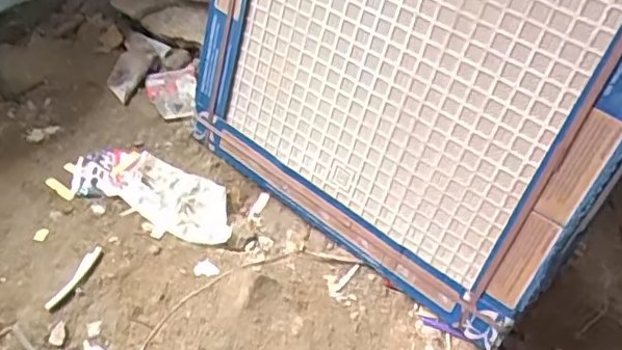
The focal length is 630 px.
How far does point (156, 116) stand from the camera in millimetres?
1102

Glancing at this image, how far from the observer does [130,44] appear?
118.3 centimetres

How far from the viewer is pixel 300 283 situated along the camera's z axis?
0.921 m

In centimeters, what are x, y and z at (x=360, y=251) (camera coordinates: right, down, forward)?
(7.3, 11.4, 93.8)

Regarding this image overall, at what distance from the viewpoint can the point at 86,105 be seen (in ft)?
3.690

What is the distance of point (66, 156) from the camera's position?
105.4 cm

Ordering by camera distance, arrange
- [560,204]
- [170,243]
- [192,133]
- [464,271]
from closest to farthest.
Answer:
[560,204], [464,271], [170,243], [192,133]

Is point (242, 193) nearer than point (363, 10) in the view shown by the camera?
No

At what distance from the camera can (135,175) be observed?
103.2 cm

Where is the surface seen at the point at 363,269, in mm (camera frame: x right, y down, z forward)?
(78, 141, 941)

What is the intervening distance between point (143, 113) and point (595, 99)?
733mm

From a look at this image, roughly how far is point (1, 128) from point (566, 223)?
3.041 ft

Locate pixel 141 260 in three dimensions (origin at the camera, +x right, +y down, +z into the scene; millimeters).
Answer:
(-251, 127, 942)

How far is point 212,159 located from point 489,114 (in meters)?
0.487

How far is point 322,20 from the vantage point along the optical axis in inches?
32.87

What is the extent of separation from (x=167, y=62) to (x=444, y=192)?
59.9cm

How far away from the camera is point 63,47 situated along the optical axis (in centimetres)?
120.9

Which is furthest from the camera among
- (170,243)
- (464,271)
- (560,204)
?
(170,243)

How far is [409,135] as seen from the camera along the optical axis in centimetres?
81.3

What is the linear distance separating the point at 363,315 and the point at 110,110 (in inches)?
22.22

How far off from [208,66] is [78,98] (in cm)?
29.8

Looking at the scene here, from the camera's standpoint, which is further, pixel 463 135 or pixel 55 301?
pixel 55 301

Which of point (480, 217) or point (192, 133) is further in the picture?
point (192, 133)
